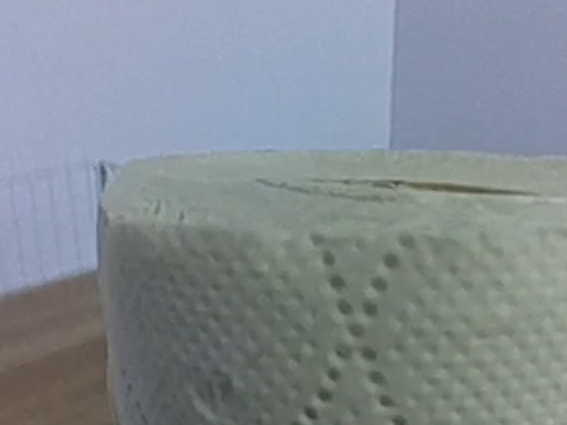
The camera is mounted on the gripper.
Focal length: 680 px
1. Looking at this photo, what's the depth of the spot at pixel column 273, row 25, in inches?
~29.6 inches
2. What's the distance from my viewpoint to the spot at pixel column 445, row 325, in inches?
~2.2 inches
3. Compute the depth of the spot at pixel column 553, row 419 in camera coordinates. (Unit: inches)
~2.2 inches
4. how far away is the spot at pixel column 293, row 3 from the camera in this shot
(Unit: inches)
~29.9 inches
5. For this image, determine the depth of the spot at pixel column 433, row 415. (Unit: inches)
~2.2 inches
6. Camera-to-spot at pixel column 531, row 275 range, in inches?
~2.1 inches
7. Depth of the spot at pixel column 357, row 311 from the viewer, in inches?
~2.2 inches
